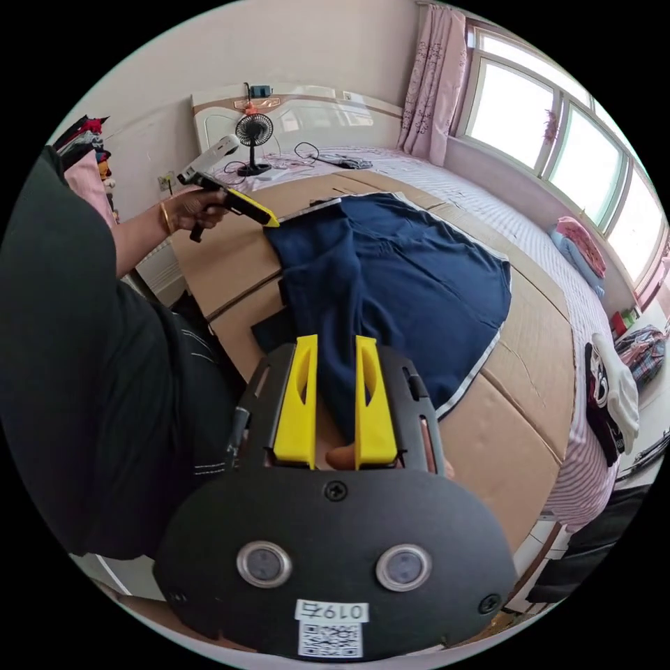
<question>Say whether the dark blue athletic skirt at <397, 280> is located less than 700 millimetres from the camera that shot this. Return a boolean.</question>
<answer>true</answer>
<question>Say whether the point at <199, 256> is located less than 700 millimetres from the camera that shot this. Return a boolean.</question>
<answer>true</answer>
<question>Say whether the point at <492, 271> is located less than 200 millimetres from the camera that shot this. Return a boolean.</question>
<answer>false</answer>
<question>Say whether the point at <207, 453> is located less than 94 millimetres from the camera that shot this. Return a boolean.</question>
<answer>false</answer>
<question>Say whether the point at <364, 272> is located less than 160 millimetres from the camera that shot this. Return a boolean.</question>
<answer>false</answer>
